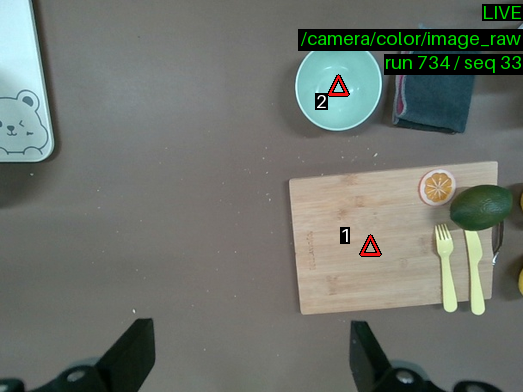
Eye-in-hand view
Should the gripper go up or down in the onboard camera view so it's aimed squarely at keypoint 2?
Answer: up
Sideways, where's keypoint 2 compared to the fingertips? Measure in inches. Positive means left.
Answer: -4.1
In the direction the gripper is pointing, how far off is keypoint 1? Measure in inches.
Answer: 14.9
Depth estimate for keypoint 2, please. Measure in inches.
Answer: 19.5
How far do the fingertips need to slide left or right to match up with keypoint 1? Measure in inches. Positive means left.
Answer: -6.6
